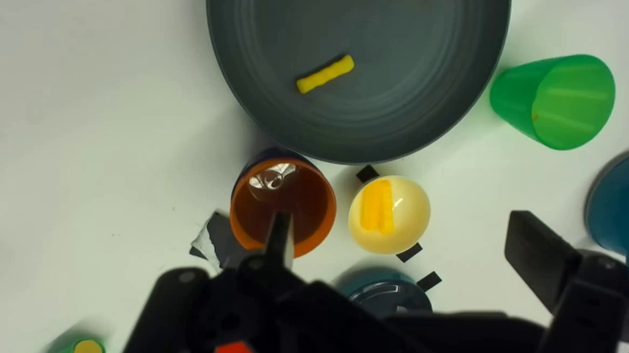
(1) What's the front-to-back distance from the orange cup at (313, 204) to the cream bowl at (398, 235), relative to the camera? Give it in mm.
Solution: 78 mm
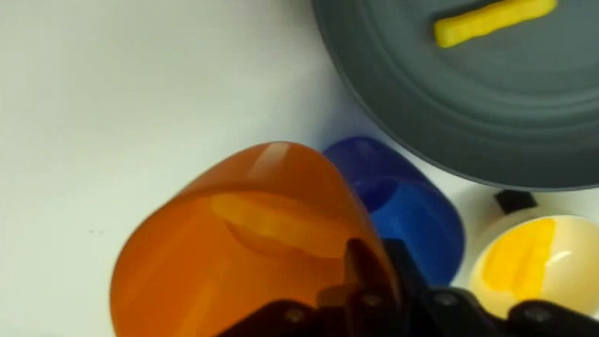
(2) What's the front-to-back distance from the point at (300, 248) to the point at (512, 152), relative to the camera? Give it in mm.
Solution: 82 mm
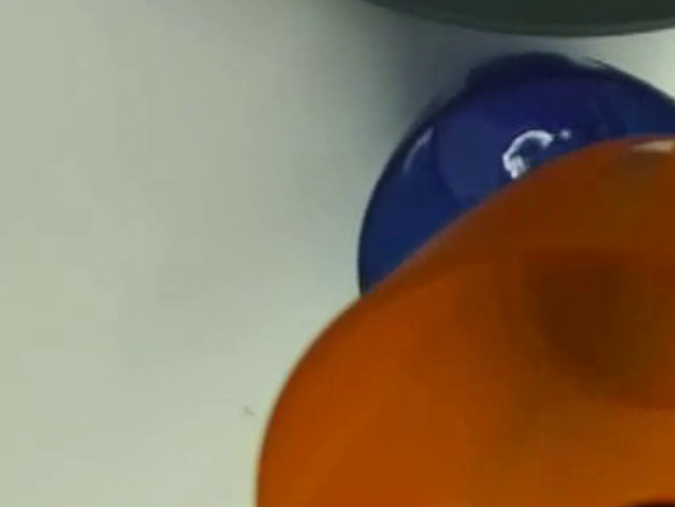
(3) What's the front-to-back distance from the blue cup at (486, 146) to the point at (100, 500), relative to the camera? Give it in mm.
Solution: 119 mm
